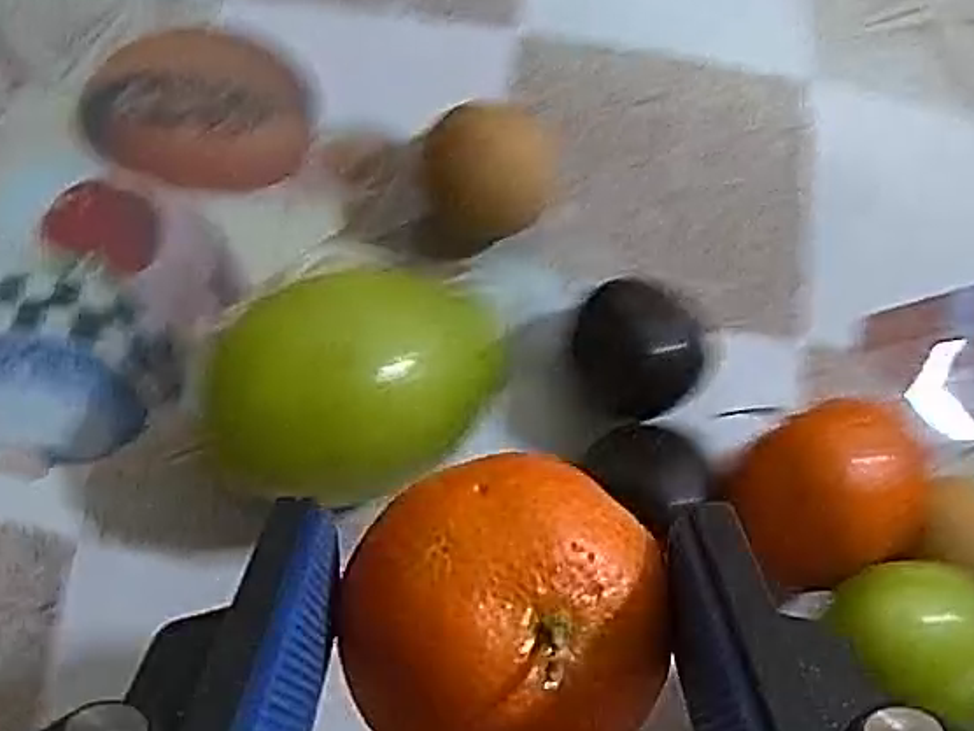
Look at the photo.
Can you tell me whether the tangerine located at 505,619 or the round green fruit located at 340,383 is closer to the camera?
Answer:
The tangerine
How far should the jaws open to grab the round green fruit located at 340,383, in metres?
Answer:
0.050 metres
